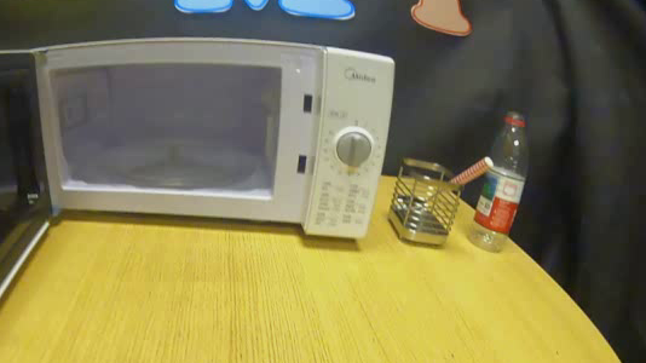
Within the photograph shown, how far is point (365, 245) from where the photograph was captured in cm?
47.5

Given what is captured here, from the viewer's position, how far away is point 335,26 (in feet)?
2.442

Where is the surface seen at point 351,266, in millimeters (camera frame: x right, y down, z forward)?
(33, 100, 418)

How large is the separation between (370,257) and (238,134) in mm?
211

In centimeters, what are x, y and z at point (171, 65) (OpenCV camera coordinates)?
(-13.8, -13.9, 36.7)

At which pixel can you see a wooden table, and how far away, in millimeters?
(217, 326), 282 millimeters

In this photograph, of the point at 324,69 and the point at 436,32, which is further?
the point at 436,32

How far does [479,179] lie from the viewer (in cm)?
84.2

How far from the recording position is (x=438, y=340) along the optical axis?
321mm

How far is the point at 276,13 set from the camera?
2.393 feet

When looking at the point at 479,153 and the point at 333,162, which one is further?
the point at 479,153

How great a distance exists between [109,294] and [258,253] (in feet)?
0.539

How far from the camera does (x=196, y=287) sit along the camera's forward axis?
1.075 ft

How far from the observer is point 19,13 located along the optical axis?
1.968 ft

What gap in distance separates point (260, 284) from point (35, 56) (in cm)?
35.5

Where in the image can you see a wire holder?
(422, 202)

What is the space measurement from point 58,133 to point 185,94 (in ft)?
0.493

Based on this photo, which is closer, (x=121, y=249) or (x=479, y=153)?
(x=121, y=249)

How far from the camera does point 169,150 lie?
0.425m

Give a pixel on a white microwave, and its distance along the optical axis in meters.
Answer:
(217, 134), 0.425 meters
